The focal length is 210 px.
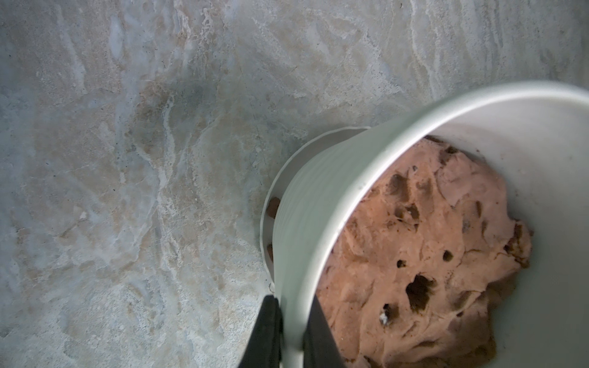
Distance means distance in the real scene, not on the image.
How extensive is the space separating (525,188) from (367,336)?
124 mm

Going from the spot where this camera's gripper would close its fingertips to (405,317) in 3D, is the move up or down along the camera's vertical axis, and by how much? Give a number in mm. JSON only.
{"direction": "down", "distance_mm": 27}

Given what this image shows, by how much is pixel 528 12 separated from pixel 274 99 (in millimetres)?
332

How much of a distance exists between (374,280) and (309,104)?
0.178 metres

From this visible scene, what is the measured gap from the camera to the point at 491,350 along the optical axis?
137 mm

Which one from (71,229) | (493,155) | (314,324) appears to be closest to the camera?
(314,324)

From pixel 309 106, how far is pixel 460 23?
20.5cm

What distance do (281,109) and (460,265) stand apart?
198mm

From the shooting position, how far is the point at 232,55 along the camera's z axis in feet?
0.710

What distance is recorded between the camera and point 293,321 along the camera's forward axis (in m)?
0.070

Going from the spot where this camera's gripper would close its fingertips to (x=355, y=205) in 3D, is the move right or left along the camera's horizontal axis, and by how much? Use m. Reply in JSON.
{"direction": "right", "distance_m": 0.021}

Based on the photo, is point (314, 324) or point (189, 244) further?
point (189, 244)

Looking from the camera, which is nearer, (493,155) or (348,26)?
(493,155)

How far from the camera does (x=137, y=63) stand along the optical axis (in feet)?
0.678

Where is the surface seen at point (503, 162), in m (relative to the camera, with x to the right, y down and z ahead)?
(0.119, -0.012, 0.115)

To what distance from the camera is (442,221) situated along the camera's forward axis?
0.395 feet

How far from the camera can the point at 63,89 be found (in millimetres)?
201

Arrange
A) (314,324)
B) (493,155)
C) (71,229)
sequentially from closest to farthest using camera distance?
(314,324) < (493,155) < (71,229)

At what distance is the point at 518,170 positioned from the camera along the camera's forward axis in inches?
4.50

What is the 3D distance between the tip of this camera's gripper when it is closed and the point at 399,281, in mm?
71

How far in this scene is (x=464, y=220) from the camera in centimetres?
12.4

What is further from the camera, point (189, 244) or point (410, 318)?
point (189, 244)

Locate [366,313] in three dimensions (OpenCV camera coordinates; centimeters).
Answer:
(4.5, 7.2, 12.5)

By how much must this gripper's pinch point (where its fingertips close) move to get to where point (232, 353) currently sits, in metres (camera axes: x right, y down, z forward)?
(-0.070, 0.136, 0.149)

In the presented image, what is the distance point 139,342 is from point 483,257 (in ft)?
1.084

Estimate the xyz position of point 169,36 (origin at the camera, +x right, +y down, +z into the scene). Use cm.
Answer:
(-12.3, -14.1, 20.8)

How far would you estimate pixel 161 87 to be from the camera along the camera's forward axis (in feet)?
0.693
